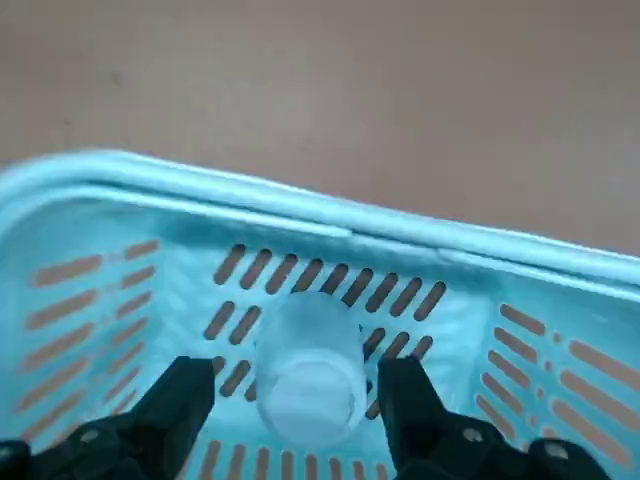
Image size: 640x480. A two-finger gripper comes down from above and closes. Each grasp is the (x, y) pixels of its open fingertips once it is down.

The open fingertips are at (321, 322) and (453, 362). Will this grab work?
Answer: No

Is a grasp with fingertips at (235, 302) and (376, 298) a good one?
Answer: No

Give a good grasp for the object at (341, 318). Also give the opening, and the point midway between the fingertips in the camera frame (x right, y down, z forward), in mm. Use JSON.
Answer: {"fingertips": [[238, 370], [381, 359]], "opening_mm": 80, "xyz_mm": [-7, 68, 216]}

